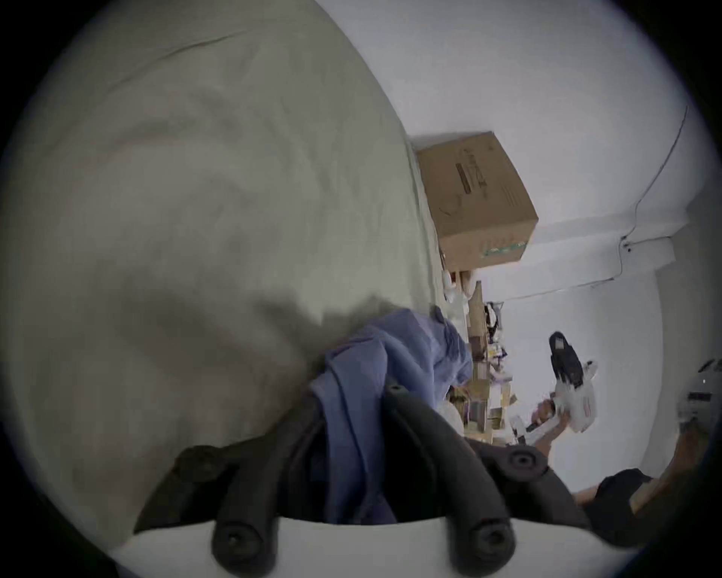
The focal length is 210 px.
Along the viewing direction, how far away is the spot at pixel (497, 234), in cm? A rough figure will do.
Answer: 81 centimetres
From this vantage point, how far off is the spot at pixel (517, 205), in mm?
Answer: 729 millimetres
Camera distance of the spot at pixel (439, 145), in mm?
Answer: 987 millimetres
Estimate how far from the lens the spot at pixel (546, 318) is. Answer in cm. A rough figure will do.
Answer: 229 centimetres
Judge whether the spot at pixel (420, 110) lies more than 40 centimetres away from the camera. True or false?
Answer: true
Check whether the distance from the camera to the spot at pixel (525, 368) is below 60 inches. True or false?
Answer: false
